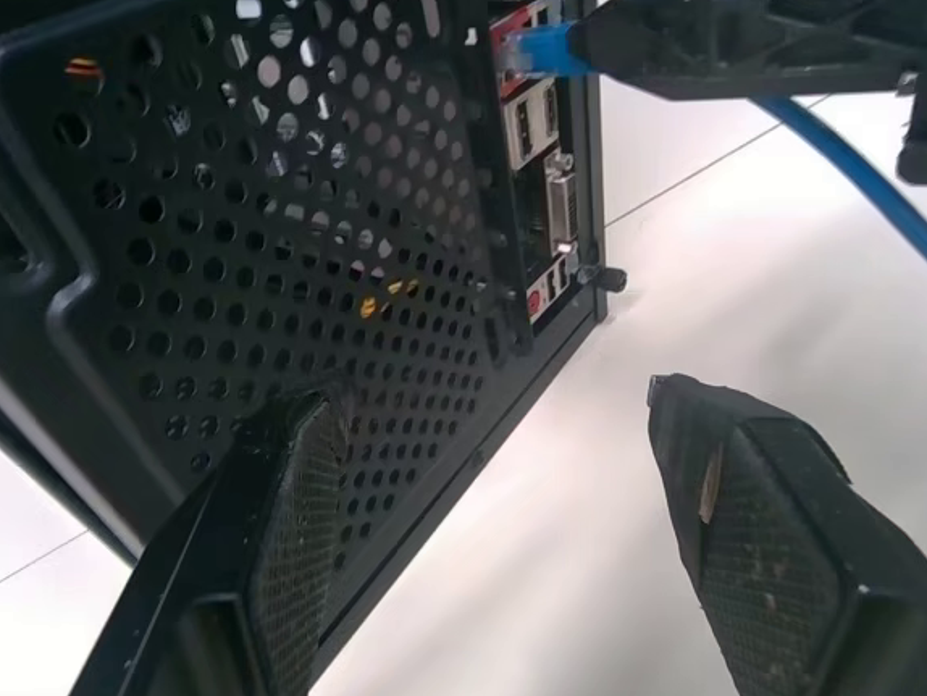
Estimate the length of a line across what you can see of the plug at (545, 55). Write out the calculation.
Actual span ≈ 1.2 cm
Edge pixels: (540, 26), (549, 75)
Apparent span = √((549 - 540)² + (75 - 26)²) = 50 px
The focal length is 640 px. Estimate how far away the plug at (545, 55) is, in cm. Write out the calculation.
Depth = focal length × actual span / apparent span = 640 × 1.2 / 50 = 15.4 cm
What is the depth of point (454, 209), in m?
0.170
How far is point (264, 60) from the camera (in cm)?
11.3
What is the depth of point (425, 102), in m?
0.149
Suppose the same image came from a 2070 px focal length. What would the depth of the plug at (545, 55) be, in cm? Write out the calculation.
Depth = focal length × actual span / apparent span = 2070 × 1.2 / 50 = 49.7 cm
